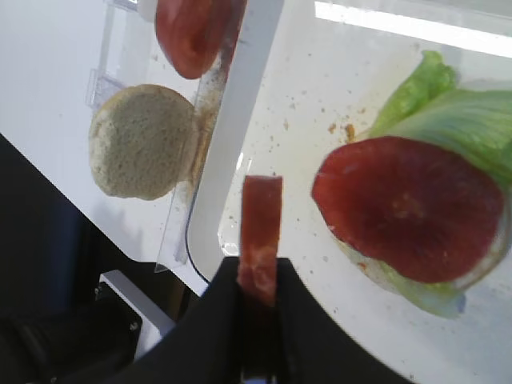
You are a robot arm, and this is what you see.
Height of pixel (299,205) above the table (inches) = 0
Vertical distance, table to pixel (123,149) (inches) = 3
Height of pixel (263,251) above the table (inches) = 6
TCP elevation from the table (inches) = 5
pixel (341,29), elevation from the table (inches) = 0
